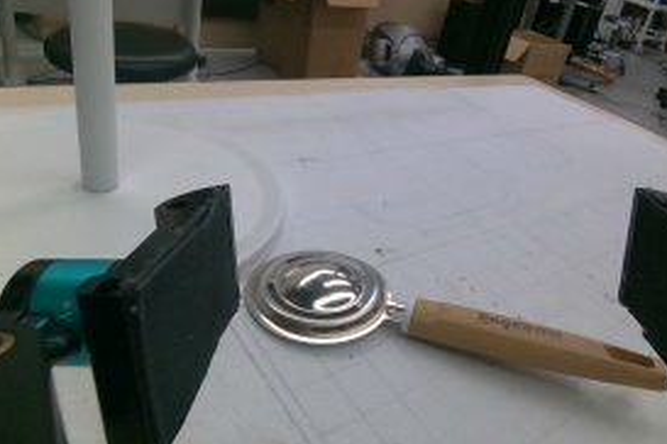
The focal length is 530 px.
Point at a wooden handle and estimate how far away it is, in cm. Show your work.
Pixel: (499, 337)
Opposite edges: (535, 366), (544, 328)
Size in the image = √((544 - 535)² + (366 - 328)²) = 39 px
True size ≈ 1.8 cm
Distance = focal length · true size / size in the image = 530 · 1.8 / 39 = 24.5 cm
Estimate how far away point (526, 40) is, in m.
2.75
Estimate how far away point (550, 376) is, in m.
0.26
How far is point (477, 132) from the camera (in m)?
0.54
